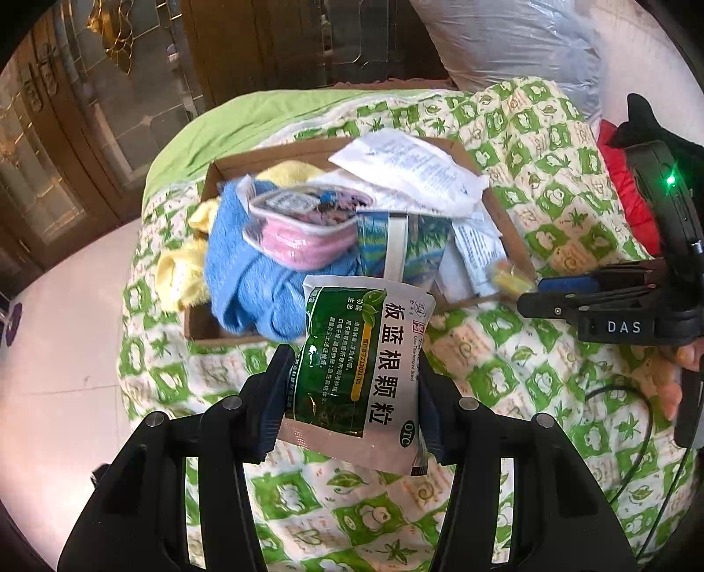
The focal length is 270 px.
From the camera, how far is the point at <491, 241>? Reply in plain English.
Roughly 0.220 meters from the viewpoint.
What's the range from the camera to the point at <408, 183>? Reply in plain English.
Somewhere near 0.214 meters.
Tell me the depth offset from the point at <240, 418> to the point at <262, 471>. Reply in plain English.
Depth difference is 0.084 meters.
